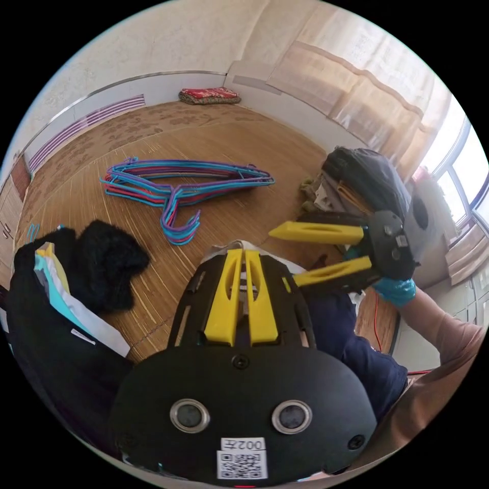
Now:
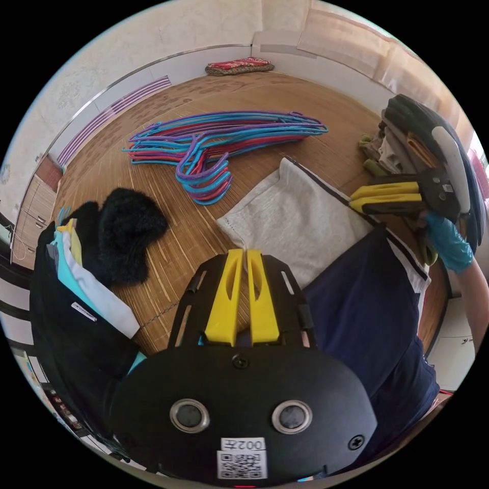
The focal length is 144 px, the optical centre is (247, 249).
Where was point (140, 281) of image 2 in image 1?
[127, 309]
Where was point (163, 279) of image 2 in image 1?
[148, 305]
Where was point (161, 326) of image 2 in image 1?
[150, 344]
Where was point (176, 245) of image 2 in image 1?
[157, 277]
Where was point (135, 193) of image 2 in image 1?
[118, 230]
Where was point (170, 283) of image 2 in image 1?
[154, 308]
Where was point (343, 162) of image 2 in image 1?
[285, 205]
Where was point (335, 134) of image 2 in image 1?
[282, 178]
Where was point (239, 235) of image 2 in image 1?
hidden
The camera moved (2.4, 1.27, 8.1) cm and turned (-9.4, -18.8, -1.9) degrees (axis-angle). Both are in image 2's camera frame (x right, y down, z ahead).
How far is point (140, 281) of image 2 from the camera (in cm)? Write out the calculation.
Same point in image 1: (127, 309)
Lens distortion: too large to triangulate
Depth by eye ≈ 18.5 cm
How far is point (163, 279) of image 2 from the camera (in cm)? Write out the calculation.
Same point in image 1: (148, 305)
Lens distortion: too large to triangulate
Depth by eye ≈ 19.2 cm
